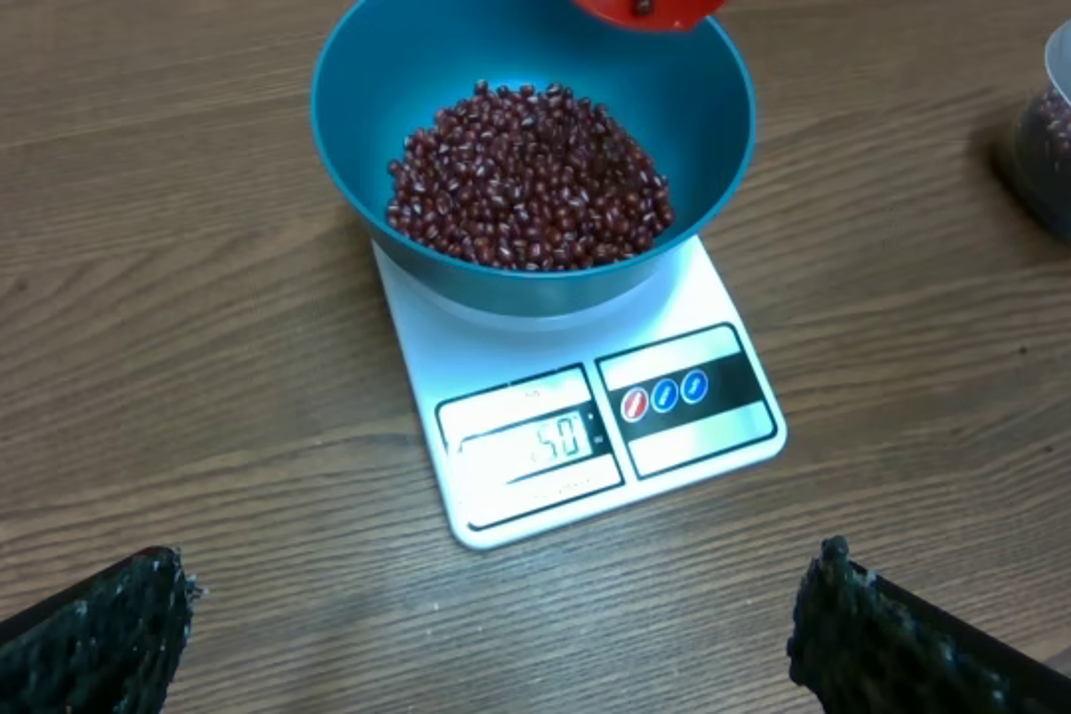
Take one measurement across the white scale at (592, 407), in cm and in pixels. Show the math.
Actual span: about 15.1 cm
Opposite edges: (417, 401), (736, 312)
Apparent span = sqrt((736 - 417)^2 + (401 - 312)^2) = 331 px
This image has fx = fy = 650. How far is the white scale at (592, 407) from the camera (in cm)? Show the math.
Distance from the camera = focal length * actual span / apparent span = 650 * 15.1 / 331 = 29.7 cm
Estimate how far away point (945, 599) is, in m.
0.268
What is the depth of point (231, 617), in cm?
25.6
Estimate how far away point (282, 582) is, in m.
0.263
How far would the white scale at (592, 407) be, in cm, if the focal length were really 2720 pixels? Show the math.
Distance from the camera = focal length * actual span / apparent span = 2720 * 15.1 / 331 = 124.1 cm
